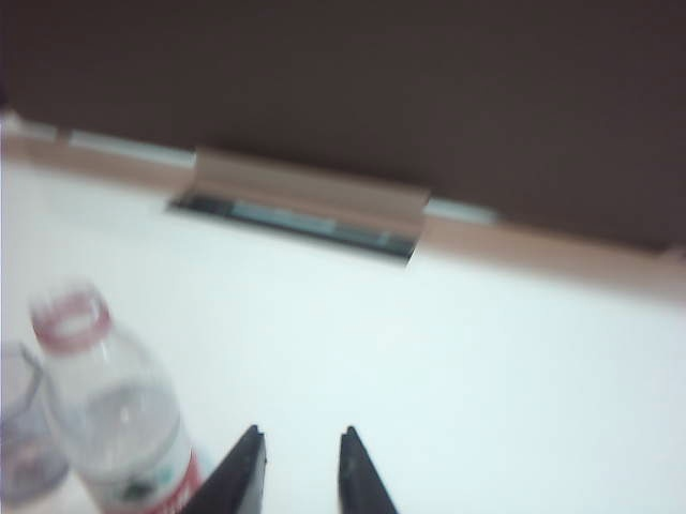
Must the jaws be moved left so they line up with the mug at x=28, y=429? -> Yes.
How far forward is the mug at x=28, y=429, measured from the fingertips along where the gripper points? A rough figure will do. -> Approximately 16 cm.
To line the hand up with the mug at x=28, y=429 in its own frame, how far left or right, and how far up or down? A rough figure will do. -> Left: 22 cm and down: 20 cm.
